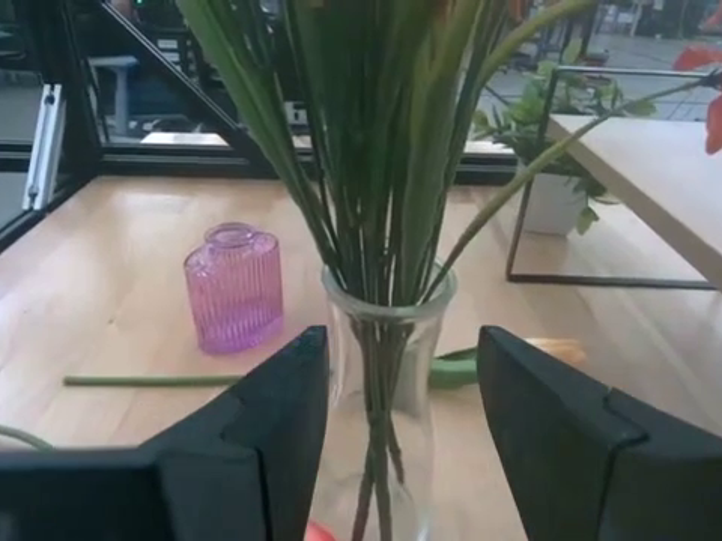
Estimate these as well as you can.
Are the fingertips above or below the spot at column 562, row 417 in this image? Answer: In the image, the fingertips are above the spot at column 562, row 417.
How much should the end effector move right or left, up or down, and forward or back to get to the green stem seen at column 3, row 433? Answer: Head 21.1 centimeters to the left, 12.5 centimeters down and 12.2 centimeters forward.
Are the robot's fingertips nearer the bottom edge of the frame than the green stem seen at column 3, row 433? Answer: No.
